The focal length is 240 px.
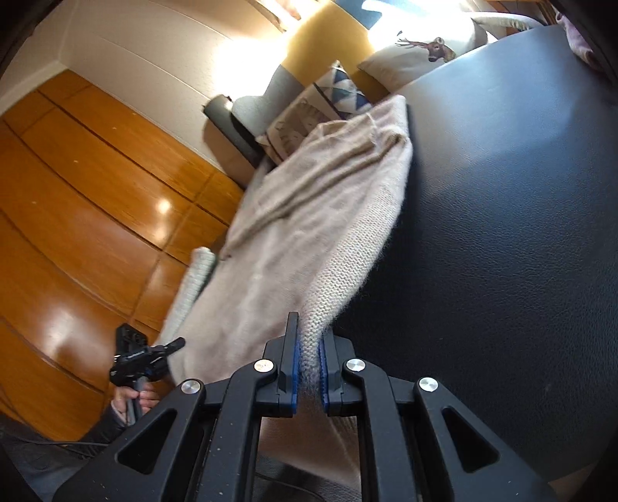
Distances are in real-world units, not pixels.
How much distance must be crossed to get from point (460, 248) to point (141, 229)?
134.2cm

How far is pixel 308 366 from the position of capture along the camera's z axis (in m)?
0.089

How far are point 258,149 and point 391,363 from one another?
1276mm

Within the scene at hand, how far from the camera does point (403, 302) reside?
0.153m

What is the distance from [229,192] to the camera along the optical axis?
5.174ft

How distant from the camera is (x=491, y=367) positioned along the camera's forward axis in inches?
3.34

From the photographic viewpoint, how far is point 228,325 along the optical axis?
0.917 feet

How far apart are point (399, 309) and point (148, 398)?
17.03 inches

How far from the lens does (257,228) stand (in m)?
0.399

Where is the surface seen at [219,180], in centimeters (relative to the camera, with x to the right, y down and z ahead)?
(-60.6, -55.8, 154.1)

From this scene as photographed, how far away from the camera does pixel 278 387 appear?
0.070 meters

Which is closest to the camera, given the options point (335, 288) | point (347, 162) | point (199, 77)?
point (335, 288)

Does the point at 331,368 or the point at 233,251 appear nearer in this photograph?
the point at 331,368

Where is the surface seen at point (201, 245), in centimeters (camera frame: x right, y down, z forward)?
(-59.9, -8.5, 129.1)

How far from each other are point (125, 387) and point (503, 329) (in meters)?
0.499

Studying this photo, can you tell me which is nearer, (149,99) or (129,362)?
(129,362)

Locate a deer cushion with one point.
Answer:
(420,53)

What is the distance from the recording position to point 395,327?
14.7cm
